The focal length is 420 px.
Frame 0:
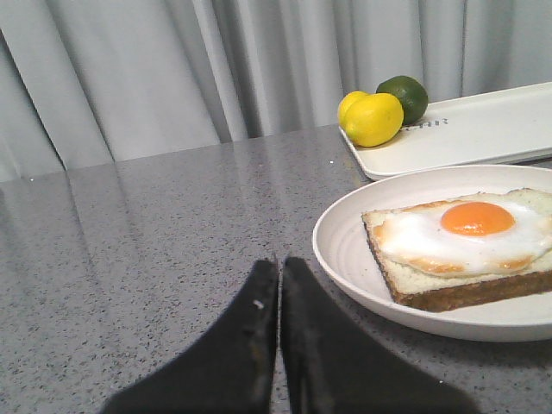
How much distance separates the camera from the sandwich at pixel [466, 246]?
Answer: 24.7 centimetres.
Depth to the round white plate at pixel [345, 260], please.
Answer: 29.1 centimetres.
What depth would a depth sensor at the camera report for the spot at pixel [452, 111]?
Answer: 60.8 centimetres.
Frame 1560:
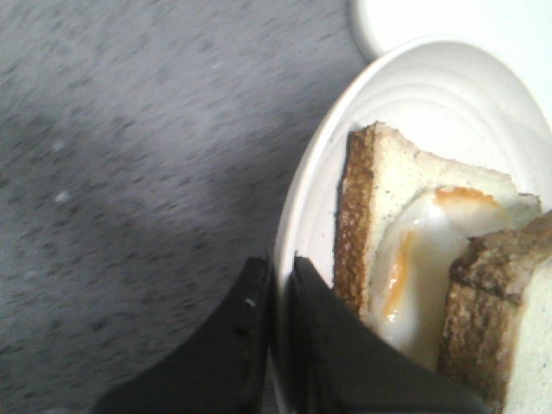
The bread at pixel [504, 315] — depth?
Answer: 13.3 centimetres.
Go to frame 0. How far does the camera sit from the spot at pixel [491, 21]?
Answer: 66.5 centimetres.
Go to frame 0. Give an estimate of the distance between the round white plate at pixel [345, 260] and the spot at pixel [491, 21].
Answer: 56.3 centimetres.
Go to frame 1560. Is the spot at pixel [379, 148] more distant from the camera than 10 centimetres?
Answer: Yes.
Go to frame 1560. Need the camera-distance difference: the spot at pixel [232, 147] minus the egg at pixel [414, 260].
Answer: 3.0 centimetres.
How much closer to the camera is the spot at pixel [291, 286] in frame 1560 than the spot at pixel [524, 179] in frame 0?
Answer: 21.2 centimetres.
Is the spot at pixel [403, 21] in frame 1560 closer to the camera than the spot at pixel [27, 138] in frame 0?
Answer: Yes.
